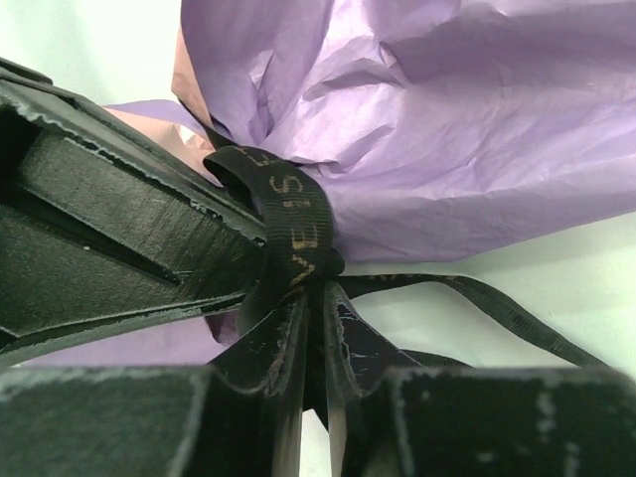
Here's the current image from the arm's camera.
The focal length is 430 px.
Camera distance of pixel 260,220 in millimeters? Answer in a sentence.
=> That's 117 mm.
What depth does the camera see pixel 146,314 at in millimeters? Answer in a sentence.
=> It's 110 mm away.
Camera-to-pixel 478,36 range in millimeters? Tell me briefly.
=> 95 mm or so.
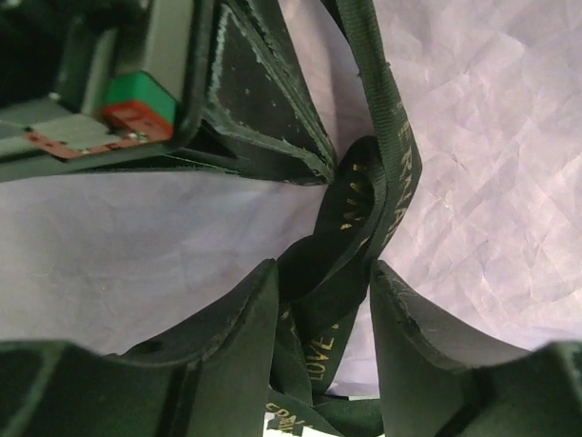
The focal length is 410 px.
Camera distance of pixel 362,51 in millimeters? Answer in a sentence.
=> That's 110 mm.
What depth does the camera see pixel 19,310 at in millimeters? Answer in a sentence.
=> It's 190 mm away.
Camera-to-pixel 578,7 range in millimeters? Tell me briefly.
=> 94 mm or so.
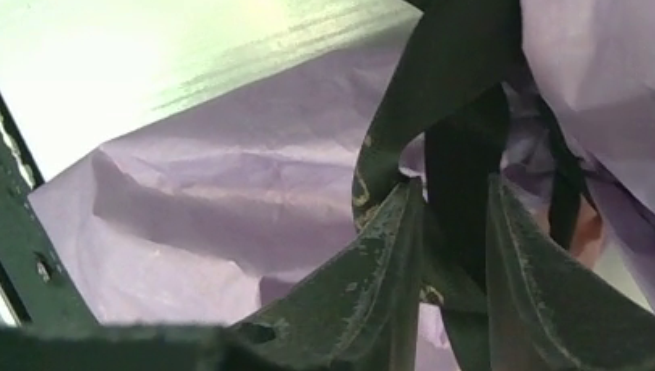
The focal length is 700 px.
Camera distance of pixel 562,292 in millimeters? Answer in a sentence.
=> That's 87 mm.
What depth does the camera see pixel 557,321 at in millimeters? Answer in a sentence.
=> It's 77 mm away.
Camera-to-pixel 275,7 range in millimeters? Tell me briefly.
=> 245 mm or so.
